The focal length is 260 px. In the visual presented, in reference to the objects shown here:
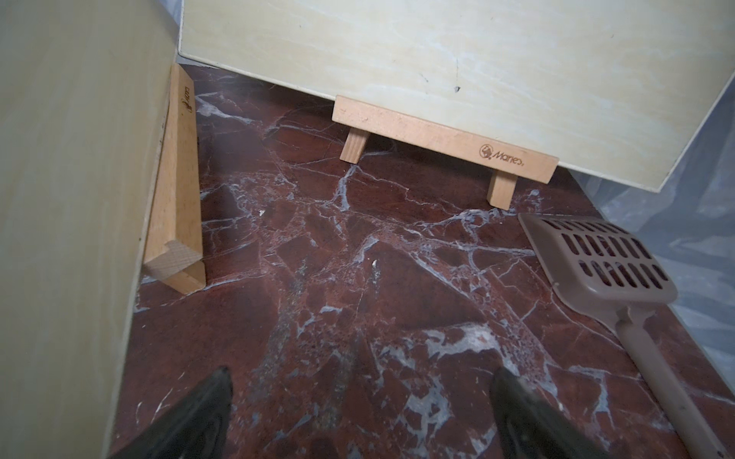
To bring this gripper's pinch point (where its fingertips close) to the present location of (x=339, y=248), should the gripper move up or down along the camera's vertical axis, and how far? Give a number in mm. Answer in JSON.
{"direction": "up", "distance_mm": 37}

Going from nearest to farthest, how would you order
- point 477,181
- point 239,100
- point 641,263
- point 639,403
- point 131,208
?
1. point 131,208
2. point 639,403
3. point 641,263
4. point 477,181
5. point 239,100

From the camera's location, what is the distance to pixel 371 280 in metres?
0.194

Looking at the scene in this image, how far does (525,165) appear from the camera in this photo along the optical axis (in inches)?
8.54

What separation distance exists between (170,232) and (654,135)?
0.354m

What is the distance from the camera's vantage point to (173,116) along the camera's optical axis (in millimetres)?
189

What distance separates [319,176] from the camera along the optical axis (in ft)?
0.833

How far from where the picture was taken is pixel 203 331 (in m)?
0.158

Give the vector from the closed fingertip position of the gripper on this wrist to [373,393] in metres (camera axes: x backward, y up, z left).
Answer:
(-0.054, -0.037, -0.008)

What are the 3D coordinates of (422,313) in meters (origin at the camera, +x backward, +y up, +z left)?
(-0.183, -0.054, -0.045)

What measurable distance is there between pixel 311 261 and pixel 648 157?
289 millimetres

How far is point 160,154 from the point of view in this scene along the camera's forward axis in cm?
17.0

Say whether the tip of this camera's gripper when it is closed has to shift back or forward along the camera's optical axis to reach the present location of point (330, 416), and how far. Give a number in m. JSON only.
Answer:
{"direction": "forward", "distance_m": 0.045}

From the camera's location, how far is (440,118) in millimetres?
228

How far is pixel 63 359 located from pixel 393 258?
17.7 centimetres

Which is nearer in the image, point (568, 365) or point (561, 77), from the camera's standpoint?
point (568, 365)

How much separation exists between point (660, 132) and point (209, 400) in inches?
13.43

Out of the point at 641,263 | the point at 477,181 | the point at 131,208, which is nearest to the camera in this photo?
the point at 131,208

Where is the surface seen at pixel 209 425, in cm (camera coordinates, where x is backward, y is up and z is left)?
(-8.2, -5.7, 4.7)

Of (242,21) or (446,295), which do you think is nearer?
(446,295)

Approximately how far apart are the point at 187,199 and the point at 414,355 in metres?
0.168

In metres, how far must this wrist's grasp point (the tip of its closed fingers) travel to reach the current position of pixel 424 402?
0.079

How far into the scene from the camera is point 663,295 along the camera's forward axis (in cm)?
19.2

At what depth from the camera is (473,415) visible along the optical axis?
149mm

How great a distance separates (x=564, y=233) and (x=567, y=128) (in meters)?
0.082

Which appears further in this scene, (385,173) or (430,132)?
(385,173)

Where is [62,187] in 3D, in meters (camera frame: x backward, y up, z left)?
(-0.102, 0.016, 0.117)
